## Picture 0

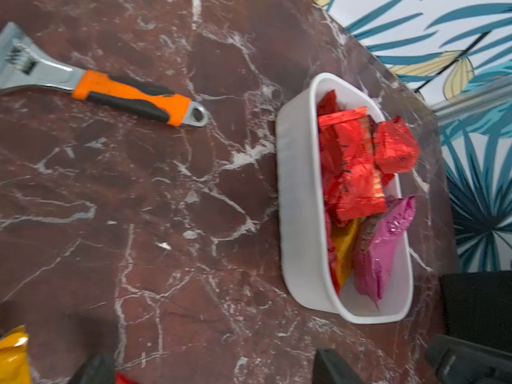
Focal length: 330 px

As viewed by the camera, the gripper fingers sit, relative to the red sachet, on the left.
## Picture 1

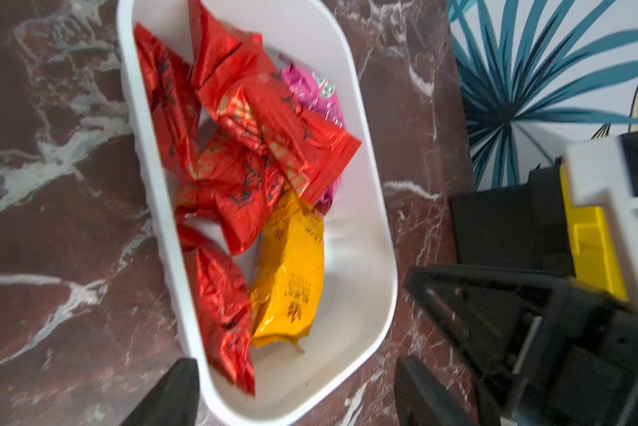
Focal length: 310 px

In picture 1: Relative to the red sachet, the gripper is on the right.
